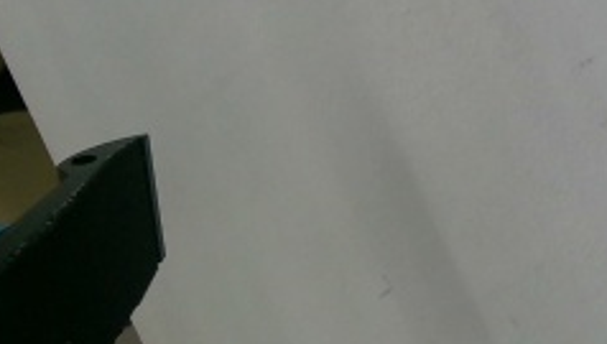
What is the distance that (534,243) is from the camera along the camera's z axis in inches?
8.75

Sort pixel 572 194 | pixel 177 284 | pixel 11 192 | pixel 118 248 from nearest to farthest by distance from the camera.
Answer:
pixel 118 248 < pixel 572 194 < pixel 177 284 < pixel 11 192

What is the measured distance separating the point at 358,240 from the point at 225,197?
2.33 inches

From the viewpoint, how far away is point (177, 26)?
0.250 m

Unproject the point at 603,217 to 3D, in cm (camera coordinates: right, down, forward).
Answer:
(12.3, 1.9, 21.8)

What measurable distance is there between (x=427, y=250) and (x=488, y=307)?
3.3 cm

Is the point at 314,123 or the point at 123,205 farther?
the point at 314,123

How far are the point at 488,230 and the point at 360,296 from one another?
0.059m

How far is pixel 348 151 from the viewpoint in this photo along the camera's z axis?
23.6 cm

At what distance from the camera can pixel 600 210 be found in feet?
0.718

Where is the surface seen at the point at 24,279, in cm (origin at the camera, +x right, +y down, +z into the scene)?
(-3.2, 1.2, 6.9)

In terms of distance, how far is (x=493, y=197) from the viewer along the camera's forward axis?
22.6 cm

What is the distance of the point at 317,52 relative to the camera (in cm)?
23.9

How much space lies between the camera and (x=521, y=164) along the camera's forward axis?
0.736ft

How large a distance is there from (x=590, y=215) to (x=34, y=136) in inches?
14.04

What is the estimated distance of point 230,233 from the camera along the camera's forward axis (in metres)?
0.242

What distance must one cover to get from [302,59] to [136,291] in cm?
16.2

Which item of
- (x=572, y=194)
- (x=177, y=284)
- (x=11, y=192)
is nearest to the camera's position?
(x=572, y=194)

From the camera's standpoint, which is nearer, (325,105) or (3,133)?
(325,105)

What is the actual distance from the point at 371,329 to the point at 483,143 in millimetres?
89

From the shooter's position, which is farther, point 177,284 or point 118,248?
point 177,284

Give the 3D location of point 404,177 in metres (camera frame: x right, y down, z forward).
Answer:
(0.043, 0.002, 0.231)

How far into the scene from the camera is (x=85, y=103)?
0.254 metres
